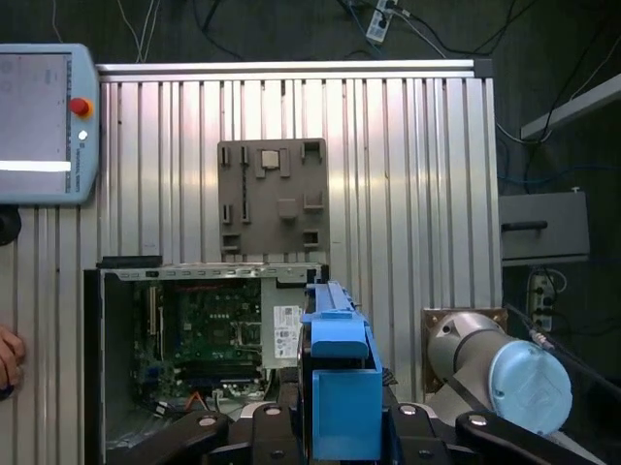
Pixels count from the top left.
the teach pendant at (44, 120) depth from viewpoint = 70.4 centimetres
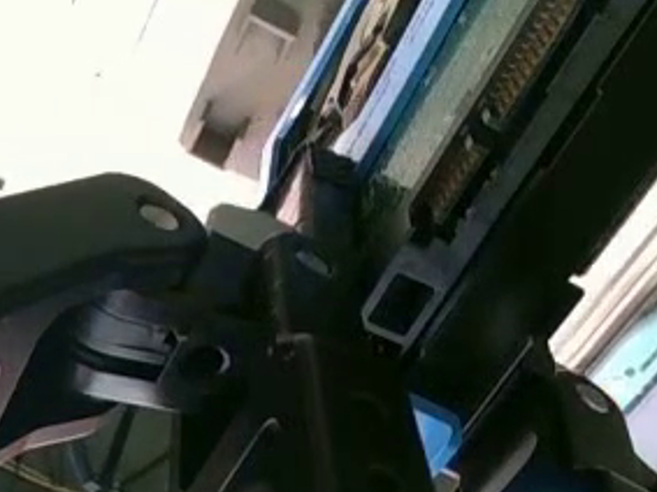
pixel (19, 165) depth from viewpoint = 80.1 centimetres
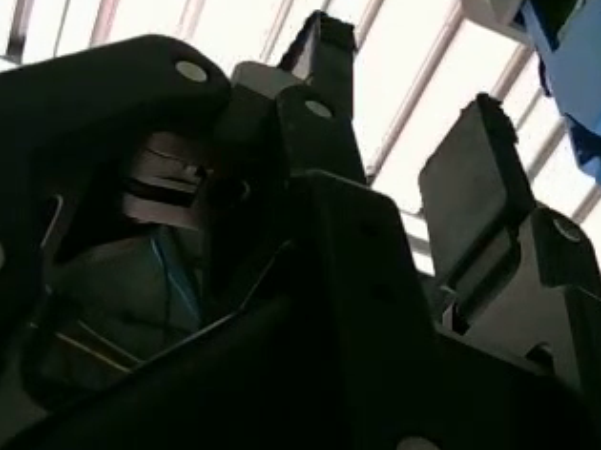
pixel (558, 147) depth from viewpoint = 39.9 centimetres
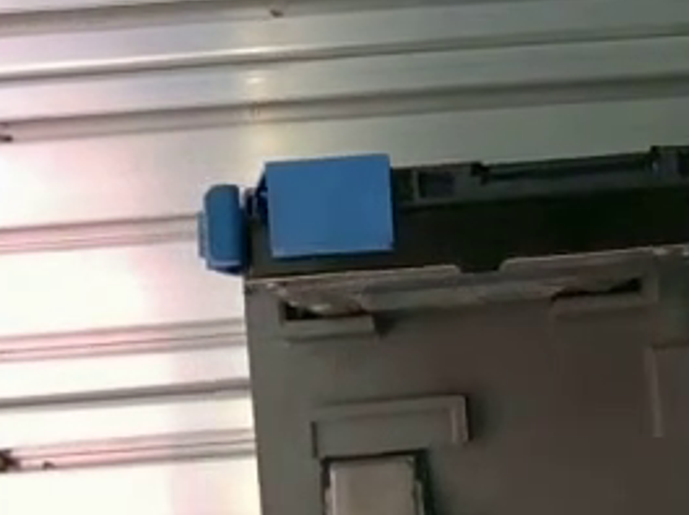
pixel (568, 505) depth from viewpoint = 35.7 centimetres
